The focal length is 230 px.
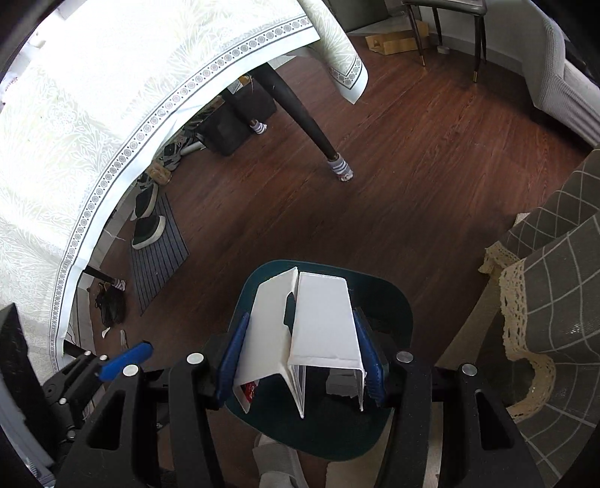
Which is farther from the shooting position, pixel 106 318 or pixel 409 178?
pixel 106 318

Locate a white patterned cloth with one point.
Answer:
[112, 112]

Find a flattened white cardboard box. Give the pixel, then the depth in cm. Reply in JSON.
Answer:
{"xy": [322, 322], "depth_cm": 9.5}

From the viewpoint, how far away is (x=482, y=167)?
1.617 feet

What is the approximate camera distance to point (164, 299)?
30.62 inches

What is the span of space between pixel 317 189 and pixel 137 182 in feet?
4.000

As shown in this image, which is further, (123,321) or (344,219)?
(123,321)

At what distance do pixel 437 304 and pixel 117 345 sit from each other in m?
1.340

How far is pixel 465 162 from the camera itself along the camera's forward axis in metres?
0.522

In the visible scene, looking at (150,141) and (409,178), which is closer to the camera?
(150,141)

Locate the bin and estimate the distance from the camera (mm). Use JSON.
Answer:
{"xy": [390, 296], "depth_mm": 236}

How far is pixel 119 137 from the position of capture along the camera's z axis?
0.195m

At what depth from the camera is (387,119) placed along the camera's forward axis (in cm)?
69.6

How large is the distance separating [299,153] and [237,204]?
11.42 inches

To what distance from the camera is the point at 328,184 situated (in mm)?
679

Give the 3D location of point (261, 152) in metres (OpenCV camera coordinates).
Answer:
(-0.155, -0.410, 0.874)

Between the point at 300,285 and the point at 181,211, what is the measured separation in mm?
1005

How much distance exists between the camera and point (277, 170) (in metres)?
0.791

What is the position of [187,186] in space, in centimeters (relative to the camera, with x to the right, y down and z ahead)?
(-55.9, -33.4, 101.8)

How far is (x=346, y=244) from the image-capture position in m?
0.582
